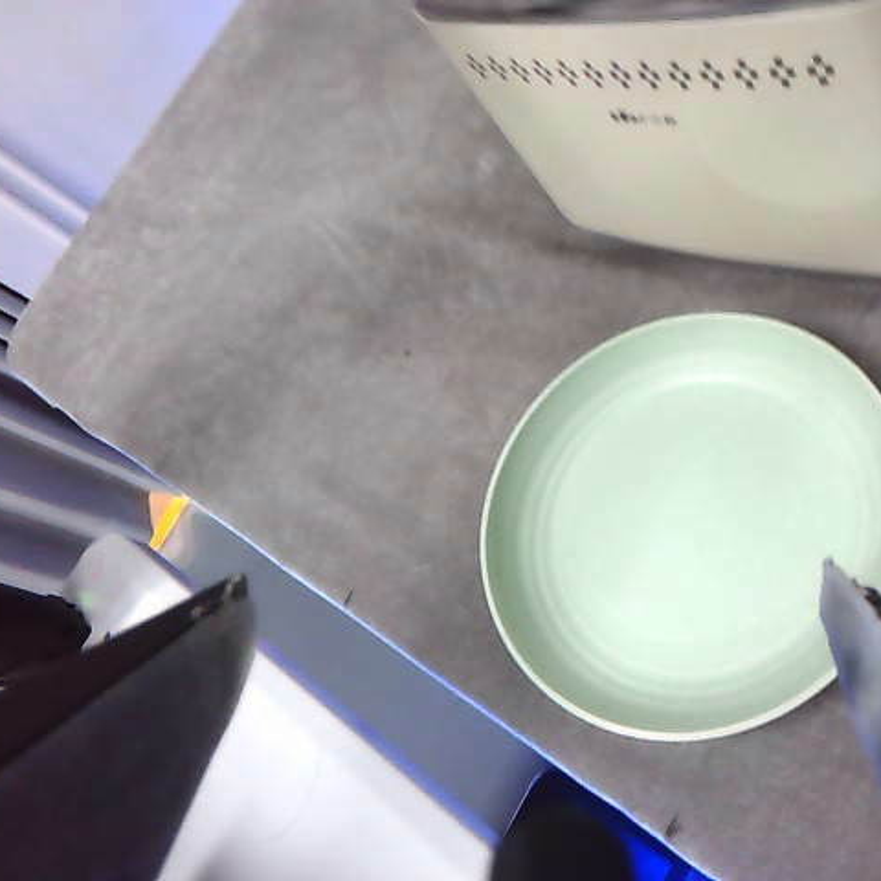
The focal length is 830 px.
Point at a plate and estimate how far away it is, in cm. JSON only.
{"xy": [551, 412], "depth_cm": 43.1}
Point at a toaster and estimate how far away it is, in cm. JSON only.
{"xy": [771, 129], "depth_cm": 31.3}
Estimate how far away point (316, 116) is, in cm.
69.9
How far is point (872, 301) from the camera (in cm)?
39.6
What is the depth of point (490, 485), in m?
0.42
